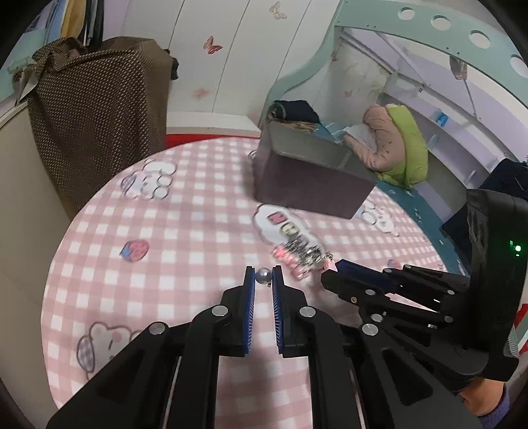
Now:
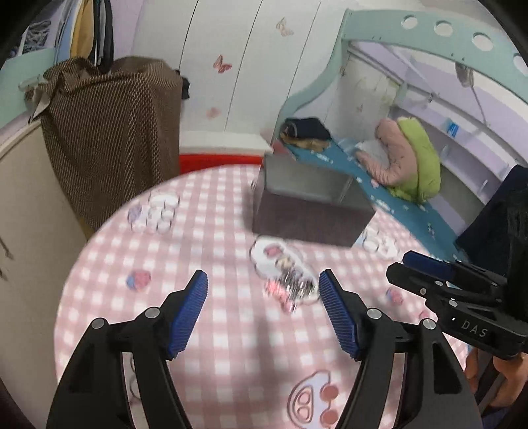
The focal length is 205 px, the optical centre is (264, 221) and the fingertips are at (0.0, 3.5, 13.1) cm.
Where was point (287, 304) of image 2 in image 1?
[296, 271]
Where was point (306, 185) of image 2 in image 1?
[310, 152]
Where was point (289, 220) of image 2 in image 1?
[294, 187]
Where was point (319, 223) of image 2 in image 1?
[322, 190]
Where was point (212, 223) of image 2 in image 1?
[212, 190]
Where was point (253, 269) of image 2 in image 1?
[258, 236]
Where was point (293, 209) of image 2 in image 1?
[298, 174]
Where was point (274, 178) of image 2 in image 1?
[279, 142]
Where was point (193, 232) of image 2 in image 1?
[193, 198]
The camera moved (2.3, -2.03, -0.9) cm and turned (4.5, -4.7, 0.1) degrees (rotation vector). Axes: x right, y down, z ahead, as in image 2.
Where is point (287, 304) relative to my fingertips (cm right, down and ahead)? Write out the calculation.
Match in image 1: (296, 271)
Lens distortion: small
Without the rotation = (296, 271) rotated by (-4.5, 4.7, -0.1) degrees = (315, 289)
Disparity in x = 315 - 287 = 28 px
Pixels from centre = 315 - 264 = 51 px
Depth = (focal length * move right - pixels from centre * move ahead) / disparity = (205 * 2.3 - 51 * (-0.9)) / 28 = (471.5 - (-45.9)) / 28 = 517.4 / 28 = 18.5 cm
Right of the camera ~ 2.1 cm
Down from the camera ~ 8.1 cm
Offset = (right, down, depth) - fingertips = (2.1, 8.1, 18.5) - (0.0, 3.5, 13.1) = (2.1, 4.6, 5.4) cm
Between the fingers? no
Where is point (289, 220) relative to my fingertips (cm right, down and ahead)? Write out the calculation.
Match in image 1: (294, 187)
Lens distortion: small
Without the rotation = (294, 187) rotated by (-4.5, 4.7, -0.1) degrees = (311, 203)
Disparity in x = 311 - 289 = 22 px
Pixels from centre = 311 - 264 = 47 px
Depth = (focal length * move right - pixels from centre * move ahead) / disparity = (205 * 2.3 - 47 * (-0.9)) / 22 = (471.5 - (-42.3)) / 22 = 513.8 / 22 = 23.4 cm
Right of the camera = (x - centre x) * depth / focal length = (289 - 264) * 23.4 / 205 = 2.9 cm
Down from the camera = (y - centre y) * depth / focal length = (220 - 221) * 23.4 / 205 = -0.1 cm
Offset = (right, down, depth) - fingertips = (2.9, -0.1, 23.4) - (0.0, 3.5, 13.1) = (2.9, -3.6, 10.3) cm
Between the fingers? no
